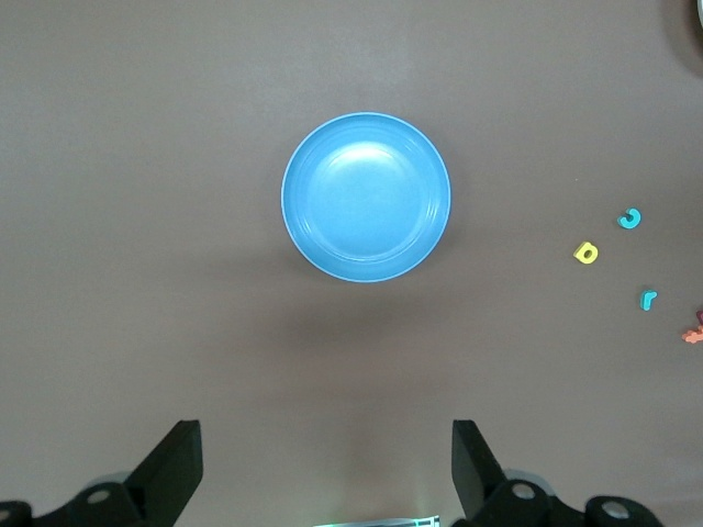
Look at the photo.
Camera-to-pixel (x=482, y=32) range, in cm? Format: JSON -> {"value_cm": 47.3}
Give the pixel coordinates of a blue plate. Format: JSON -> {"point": [366, 199]}
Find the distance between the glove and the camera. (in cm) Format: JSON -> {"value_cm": null}
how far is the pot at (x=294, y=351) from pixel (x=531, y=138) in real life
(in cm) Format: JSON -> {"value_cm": null}
